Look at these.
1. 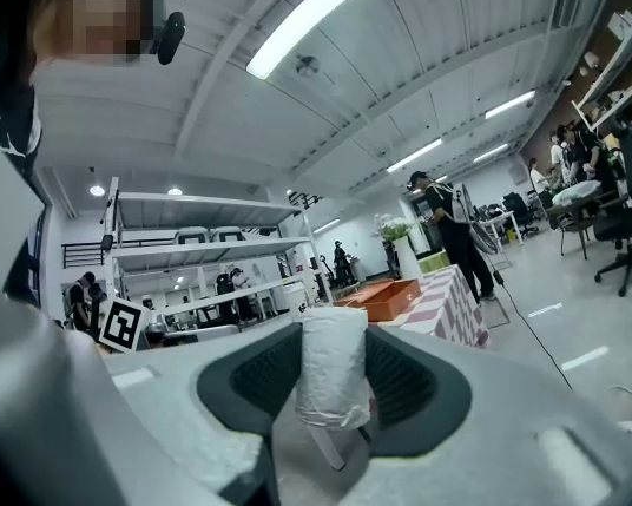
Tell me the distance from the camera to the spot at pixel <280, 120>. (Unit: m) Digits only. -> 1.95
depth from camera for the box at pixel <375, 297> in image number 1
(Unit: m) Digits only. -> 0.65
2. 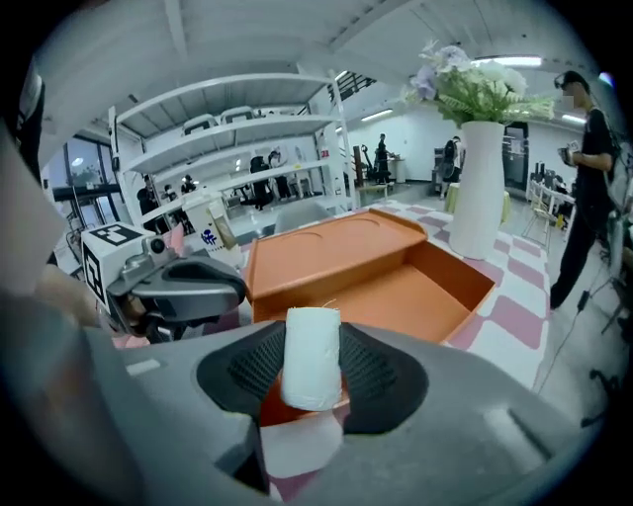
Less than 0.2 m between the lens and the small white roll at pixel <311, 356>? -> Yes.
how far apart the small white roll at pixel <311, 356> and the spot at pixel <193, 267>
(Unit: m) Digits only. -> 0.16
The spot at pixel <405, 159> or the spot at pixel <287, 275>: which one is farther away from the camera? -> spot at pixel <405, 159>
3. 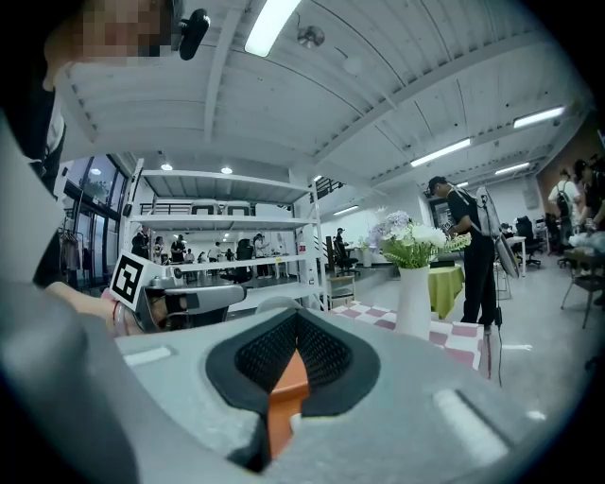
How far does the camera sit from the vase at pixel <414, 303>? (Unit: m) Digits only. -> 0.26
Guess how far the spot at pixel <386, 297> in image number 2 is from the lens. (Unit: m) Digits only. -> 0.18
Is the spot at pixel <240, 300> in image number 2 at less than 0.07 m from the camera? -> No.
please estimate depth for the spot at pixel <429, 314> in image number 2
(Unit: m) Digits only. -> 0.15
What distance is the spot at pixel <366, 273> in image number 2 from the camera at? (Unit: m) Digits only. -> 0.21
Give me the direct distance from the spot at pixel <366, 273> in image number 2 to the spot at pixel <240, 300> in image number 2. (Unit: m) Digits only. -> 0.17
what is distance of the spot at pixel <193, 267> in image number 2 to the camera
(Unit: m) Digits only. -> 0.14
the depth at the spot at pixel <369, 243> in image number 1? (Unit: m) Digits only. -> 4.97
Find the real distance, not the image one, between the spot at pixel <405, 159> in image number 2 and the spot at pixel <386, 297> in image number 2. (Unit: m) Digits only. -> 5.19
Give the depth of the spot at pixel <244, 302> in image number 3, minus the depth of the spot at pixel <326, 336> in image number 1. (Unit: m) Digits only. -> 1.18
